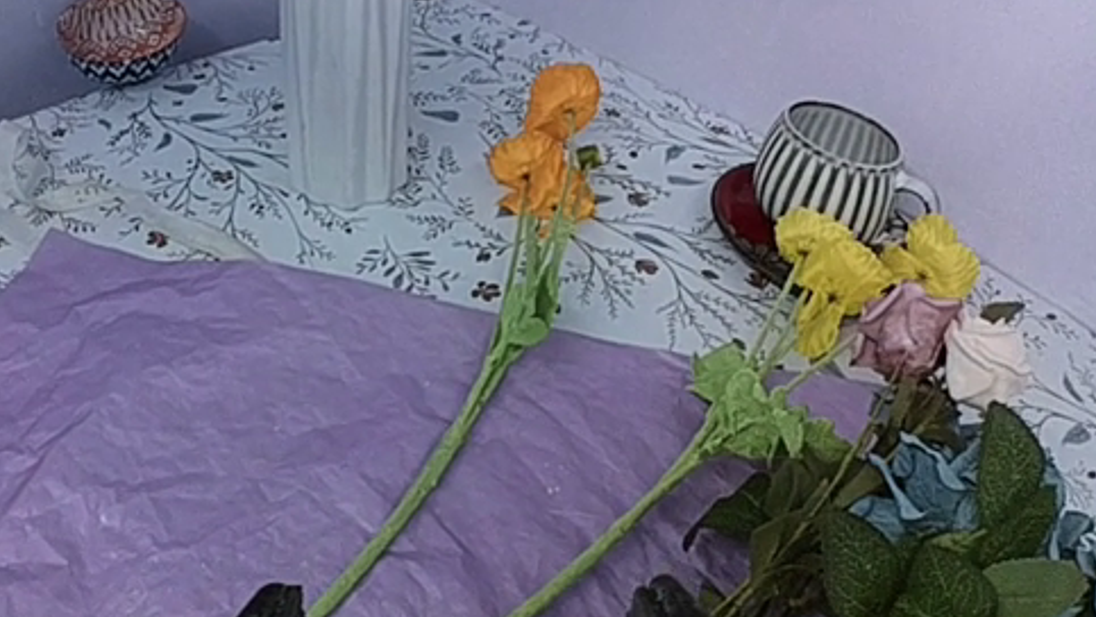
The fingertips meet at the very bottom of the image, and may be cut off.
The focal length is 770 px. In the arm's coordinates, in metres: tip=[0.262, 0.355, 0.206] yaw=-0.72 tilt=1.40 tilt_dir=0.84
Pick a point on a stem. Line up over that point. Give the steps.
Stem: at (536, 604)
Going straight down, the gripper lands: below the image
Gap right in the image: about 0.039 m
Gap up in the image: about 0.094 m
Image right, in the arm's axes = (cos(yaw), sin(yaw)) = (cos(-0.72), sin(-0.72)) = (0.752, -0.659)
Image up, in the arm's axes = (-sin(yaw), cos(yaw)) = (0.659, 0.752)
Move = gap right * image right + gap up * image up = 0.039 * (0.752, -0.659) + 0.094 * (0.659, 0.752) = (0.091, 0.045) m
Target = tip + move = (0.262, 0.355) + (0.091, 0.045) = (0.353, 0.400) m
Length of the move = sqrt(0.091^2 + 0.045^2) = 0.102 m
Lined up already (within 0.02 m)? 0.102 >= 0.02, so no
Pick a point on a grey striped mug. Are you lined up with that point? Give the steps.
Grey striped mug: at (829, 162)
Going straight down, the gripper lands: below the image
Gap right in the image: about 0.235 m
Gap up in the image: about 0.328 m
Image right, in the arm's axes = (cos(yaw), sin(yaw)) = (cos(-0.72), sin(-0.72)) = (0.752, -0.659)
Image up, in the arm's axes = (-sin(yaw), cos(yaw)) = (0.659, 0.752)
Move = gap right * image right + gap up * image up = 0.235 * (0.752, -0.659) + 0.328 * (0.659, 0.752) = (0.393, 0.092) m
Target = tip + move = (0.262, 0.355) + (0.393, 0.092) = (0.655, 0.447) m
Length of the move = sqrt(0.393^2 + 0.092^2) = 0.404 m
Lined up (within 0.02 m)? 0.404 >= 0.02, so no
